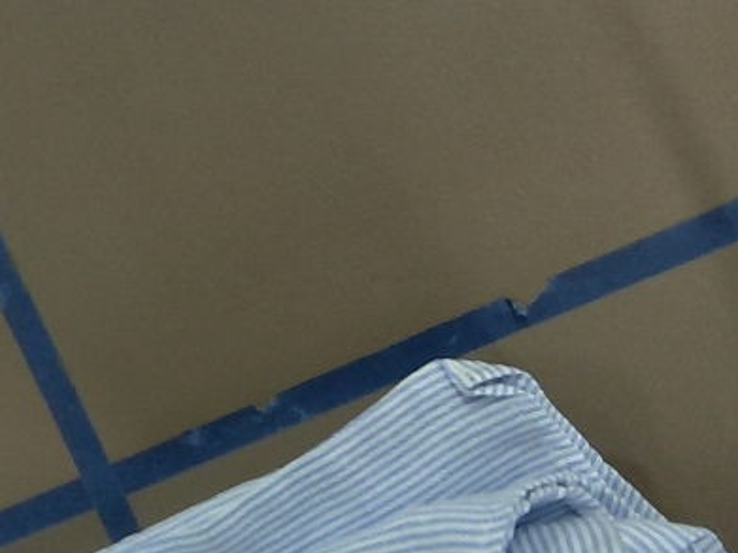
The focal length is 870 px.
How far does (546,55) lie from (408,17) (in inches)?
1.42

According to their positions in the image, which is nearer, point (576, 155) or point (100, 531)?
point (576, 155)

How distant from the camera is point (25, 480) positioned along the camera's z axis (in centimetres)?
24.8

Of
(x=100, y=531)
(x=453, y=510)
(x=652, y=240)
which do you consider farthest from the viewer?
(x=100, y=531)

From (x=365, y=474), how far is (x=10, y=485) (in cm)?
10.9

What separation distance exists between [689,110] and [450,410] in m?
0.094

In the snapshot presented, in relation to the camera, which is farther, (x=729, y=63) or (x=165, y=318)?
(x=165, y=318)

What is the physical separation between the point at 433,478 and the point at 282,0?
12.7cm

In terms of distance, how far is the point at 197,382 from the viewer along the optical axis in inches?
9.39

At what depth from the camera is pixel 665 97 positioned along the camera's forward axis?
0.216 metres

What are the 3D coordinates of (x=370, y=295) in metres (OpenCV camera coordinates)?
(0.000, 0.005, 0.230)

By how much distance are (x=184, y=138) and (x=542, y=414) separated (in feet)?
0.384

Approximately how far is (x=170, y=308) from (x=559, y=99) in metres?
0.116

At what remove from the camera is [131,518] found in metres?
0.245

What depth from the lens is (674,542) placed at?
7.50 inches

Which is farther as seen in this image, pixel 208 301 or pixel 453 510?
pixel 208 301

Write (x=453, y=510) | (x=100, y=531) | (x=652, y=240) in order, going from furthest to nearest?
(x=100, y=531) → (x=652, y=240) → (x=453, y=510)

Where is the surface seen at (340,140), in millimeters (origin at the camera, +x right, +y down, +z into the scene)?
(-7, -36, 227)

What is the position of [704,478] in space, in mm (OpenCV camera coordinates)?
(84, 51, 222)

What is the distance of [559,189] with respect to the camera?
221 millimetres

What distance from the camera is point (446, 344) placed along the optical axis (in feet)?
0.751

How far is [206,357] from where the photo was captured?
0.237 m

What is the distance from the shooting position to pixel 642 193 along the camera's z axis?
0.218 meters
